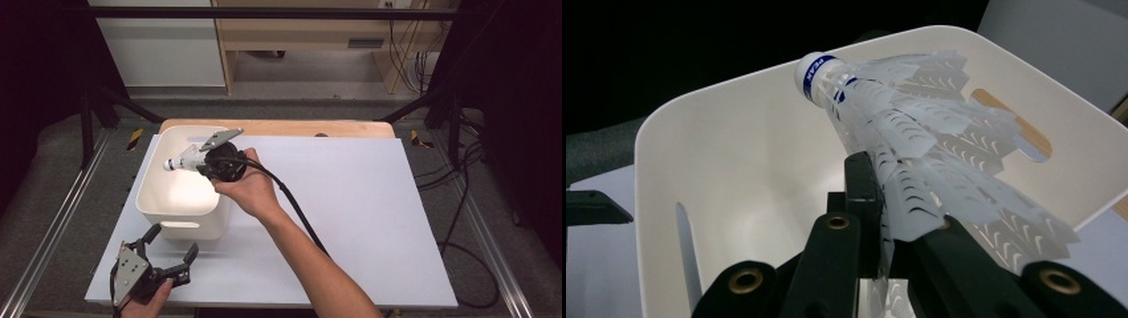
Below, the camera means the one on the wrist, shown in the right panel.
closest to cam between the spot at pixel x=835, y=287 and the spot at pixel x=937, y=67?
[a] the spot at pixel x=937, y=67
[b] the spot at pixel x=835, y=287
b
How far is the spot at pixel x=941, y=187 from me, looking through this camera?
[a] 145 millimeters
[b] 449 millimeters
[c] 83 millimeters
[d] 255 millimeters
c
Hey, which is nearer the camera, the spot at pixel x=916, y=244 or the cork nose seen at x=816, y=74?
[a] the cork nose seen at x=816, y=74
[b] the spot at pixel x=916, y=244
b
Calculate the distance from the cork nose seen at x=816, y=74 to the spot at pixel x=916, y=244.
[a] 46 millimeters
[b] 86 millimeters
b
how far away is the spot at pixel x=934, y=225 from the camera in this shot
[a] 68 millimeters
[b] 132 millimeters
a
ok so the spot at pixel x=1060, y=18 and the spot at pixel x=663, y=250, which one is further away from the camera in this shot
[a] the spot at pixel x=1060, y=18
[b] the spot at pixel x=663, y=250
a
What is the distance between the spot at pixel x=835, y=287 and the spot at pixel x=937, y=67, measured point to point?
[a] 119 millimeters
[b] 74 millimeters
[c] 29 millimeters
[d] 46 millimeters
a
